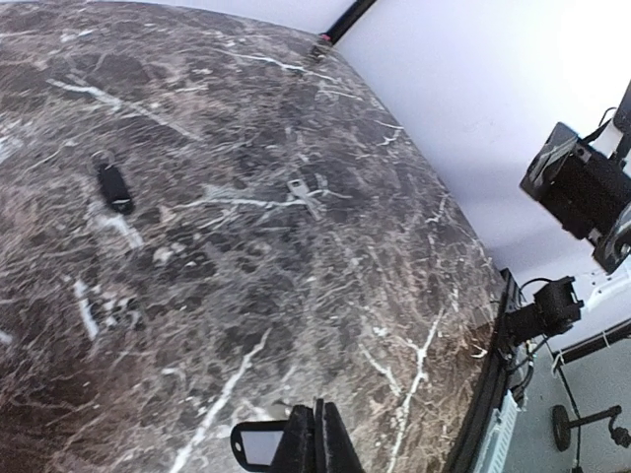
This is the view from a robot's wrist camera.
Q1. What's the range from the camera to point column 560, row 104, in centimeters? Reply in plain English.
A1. Estimated at 52.8 cm.

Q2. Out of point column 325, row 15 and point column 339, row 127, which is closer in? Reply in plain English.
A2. Looks like point column 339, row 127.

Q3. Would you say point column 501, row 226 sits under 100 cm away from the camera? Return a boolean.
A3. true

